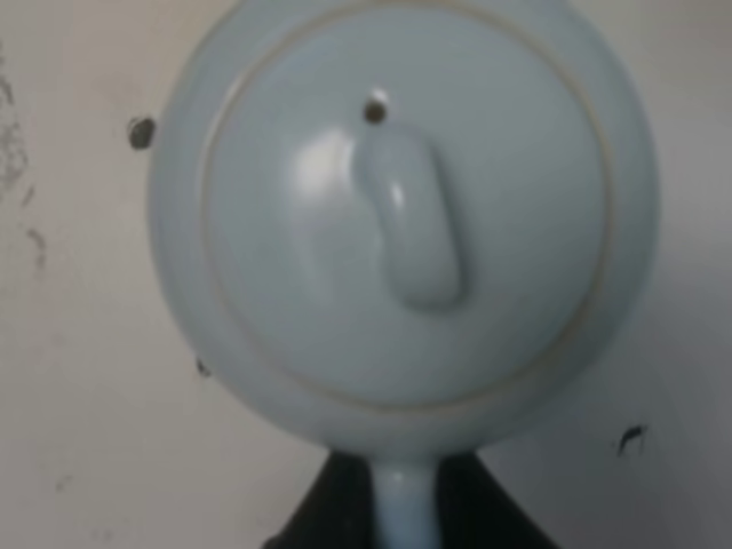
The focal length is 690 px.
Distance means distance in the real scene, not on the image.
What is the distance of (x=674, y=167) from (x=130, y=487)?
0.220m

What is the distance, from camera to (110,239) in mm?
247

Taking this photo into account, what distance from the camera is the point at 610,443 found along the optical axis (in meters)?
0.244

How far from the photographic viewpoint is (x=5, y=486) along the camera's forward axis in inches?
9.82

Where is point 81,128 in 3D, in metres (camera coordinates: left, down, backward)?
(0.100, -0.052, -0.246)

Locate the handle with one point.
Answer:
[400, 508]

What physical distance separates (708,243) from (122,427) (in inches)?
8.41

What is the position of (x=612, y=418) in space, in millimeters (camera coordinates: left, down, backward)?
(-85, 49, -244)

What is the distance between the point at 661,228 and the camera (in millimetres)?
243

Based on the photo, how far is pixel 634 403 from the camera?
24.3 cm

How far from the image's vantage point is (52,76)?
0.810ft

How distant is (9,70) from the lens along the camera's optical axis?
247 mm

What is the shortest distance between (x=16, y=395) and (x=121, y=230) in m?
0.069

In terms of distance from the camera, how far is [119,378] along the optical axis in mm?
248
